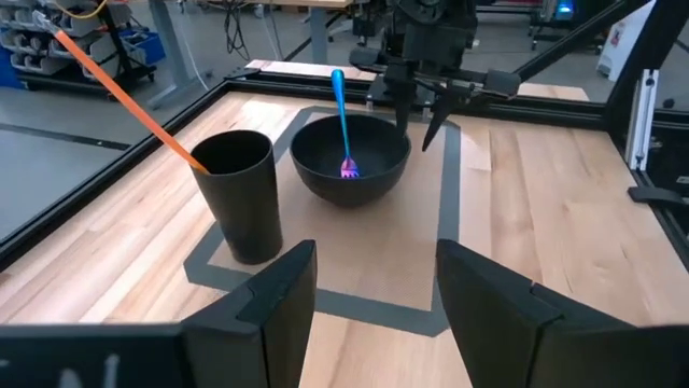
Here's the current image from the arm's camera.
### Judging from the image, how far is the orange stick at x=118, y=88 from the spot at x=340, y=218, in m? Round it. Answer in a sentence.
Measured point to point, the orange stick at x=118, y=88 and the spot at x=340, y=218 are 0.28 m apart.

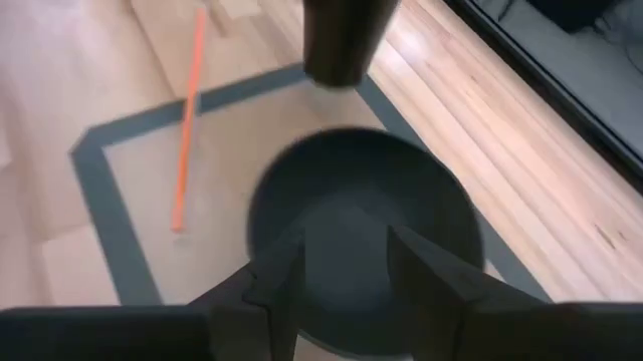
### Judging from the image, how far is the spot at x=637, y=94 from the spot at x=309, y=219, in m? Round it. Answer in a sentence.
Measured point to point, the spot at x=637, y=94 and the spot at x=309, y=219 are 2.48 m apart.

